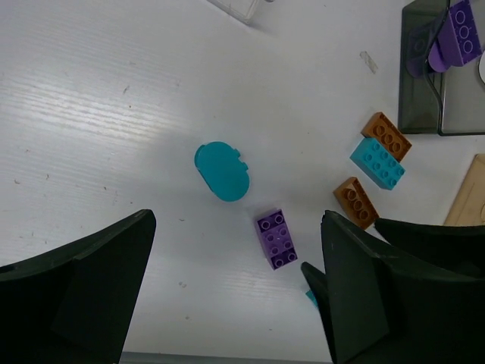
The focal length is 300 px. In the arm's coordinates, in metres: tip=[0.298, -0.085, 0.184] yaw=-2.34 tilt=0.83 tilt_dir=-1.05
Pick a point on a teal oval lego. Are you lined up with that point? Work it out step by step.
Teal oval lego: at (220, 166)
Going straight down, the gripper lands at: (189, 185)
Error right in the image ≈ 0.025 m
Error up in the image ≈ 0.022 m
Image right, in the arm's axes = (cos(yaw), sin(yaw)) = (cos(-2.34), sin(-2.34)) = (-0.696, -0.718)
Image up, in the arm's axes = (-sin(yaw), cos(yaw)) = (0.718, -0.696)
Move = error right · image right + error up · image up = 0.025 · (-0.696, -0.718) + 0.022 · (0.718, -0.696) = (-0.002, -0.033) m
Goal = tip + move = (0.298, -0.085) + (-0.002, -0.033) = (0.296, -0.118) m
Distance to move = √((-0.002)² + (-0.033)²) = 0.033 m
Lined up (within 0.02 m)? 0.033 ≥ 0.02, so no
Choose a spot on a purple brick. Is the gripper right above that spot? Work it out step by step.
Purple brick: at (273, 233)
Going straight down, the gripper lands at: (189, 185)
Error right in the image ≈ 0.089 m
Error up in the image ≈ -0.053 m
Image right, in the arm's axes = (cos(yaw), sin(yaw)) = (cos(-2.34), sin(-2.34)) = (-0.696, -0.718)
Image up, in the arm's axes = (-sin(yaw), cos(yaw)) = (0.718, -0.696)
Move = error right · image right + error up · image up = 0.089 · (-0.696, -0.718) + (-0.053) · (0.718, -0.696) = (-0.100, -0.027) m
Goal = tip + move = (0.298, -0.085) + (-0.100, -0.027) = (0.198, -0.112) m
Distance to move = √((-0.100)² + (-0.027)²) = 0.104 m
Lined up (within 0.02 m)? 0.104 ≥ 0.02, so no
